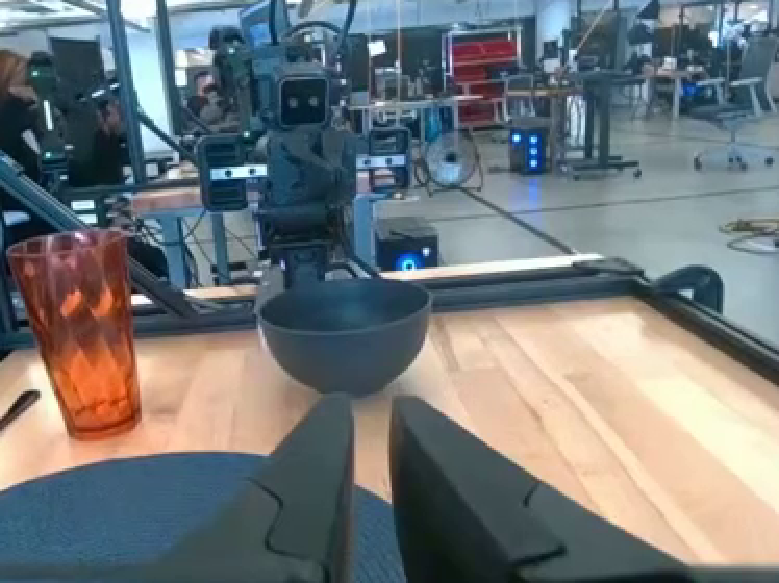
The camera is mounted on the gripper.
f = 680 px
the orange tumbler real-world length (mm): 171
the orange tumbler - width (mm): 74
deeper object, the orange tumbler vs the utensil handle: utensil handle
